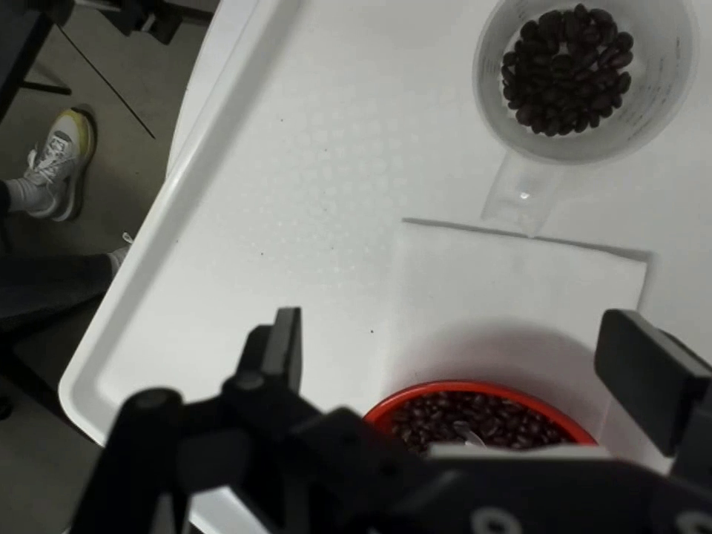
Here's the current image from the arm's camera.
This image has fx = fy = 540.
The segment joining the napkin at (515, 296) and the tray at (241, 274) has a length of 198 mm.
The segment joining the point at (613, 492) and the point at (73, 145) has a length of 1501 mm.
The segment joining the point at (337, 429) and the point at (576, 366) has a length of 298 mm.
